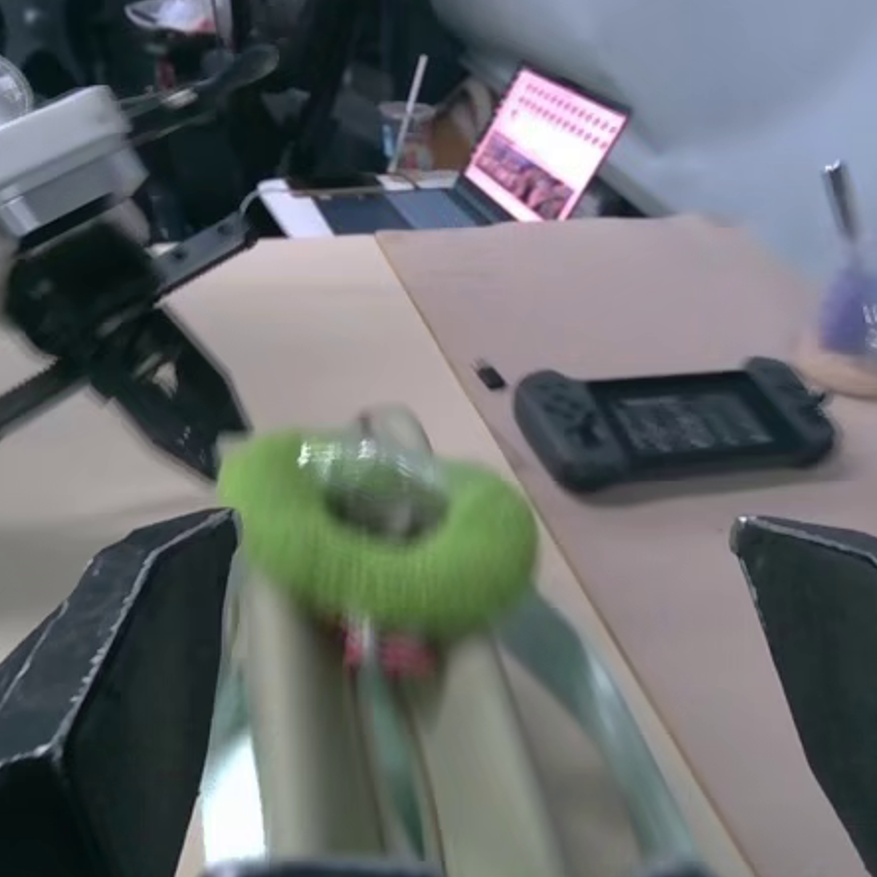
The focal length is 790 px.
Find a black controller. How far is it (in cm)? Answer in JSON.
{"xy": [602, 434], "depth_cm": 46.8}
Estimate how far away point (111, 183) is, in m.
0.23
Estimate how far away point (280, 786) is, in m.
0.16
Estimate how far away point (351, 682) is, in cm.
18.6
